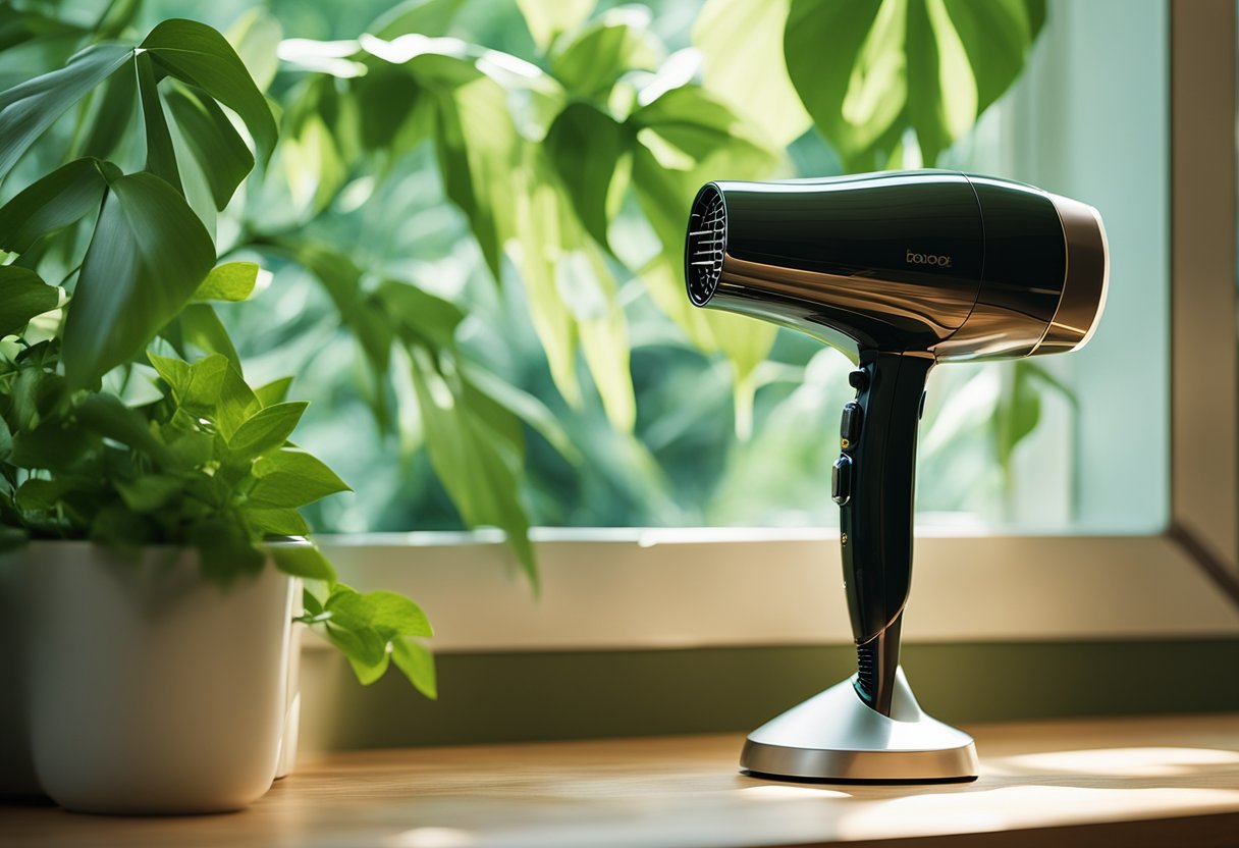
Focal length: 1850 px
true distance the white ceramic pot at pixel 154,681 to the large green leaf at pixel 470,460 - 0.30 m
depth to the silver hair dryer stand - 0.98 m
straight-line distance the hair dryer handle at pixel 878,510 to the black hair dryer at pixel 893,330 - 0.10 m
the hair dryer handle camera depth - 1.00 m
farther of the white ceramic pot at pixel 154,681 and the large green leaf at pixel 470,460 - The large green leaf
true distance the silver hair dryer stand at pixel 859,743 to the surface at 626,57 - 0.45 m
